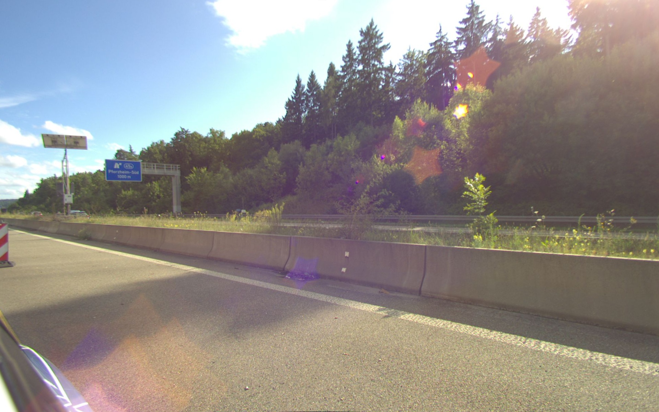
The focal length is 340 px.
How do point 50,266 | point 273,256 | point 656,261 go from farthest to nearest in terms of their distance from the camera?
point 50,266
point 273,256
point 656,261

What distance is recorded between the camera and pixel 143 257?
1124 cm

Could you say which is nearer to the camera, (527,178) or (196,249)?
(196,249)

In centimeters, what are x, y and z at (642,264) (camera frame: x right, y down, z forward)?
(384, 70, 413)

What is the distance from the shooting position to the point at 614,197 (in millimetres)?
20837

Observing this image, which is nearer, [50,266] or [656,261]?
[656,261]

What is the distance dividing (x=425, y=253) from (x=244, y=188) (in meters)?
44.5

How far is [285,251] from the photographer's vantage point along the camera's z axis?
8342 millimetres

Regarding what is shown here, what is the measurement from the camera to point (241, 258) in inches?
369

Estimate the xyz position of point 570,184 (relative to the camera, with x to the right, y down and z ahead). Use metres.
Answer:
(15.67, -1.25, 21.81)

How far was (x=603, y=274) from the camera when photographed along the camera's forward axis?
4.37m

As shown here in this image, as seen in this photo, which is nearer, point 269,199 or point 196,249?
point 196,249

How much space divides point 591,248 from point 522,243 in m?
0.86

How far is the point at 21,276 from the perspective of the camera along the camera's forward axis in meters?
8.09

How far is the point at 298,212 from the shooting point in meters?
39.7

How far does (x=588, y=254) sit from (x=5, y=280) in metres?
11.2

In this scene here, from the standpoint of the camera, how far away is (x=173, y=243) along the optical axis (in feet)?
40.3

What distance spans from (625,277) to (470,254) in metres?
1.86

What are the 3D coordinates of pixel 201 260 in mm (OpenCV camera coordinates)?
(-3710, 1638, 10391)

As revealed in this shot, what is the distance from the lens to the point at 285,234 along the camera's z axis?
8738 mm

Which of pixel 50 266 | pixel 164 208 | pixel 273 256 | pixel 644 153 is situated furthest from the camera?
pixel 164 208

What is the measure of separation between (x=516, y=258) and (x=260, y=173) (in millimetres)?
51275

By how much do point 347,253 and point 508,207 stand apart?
72.0ft
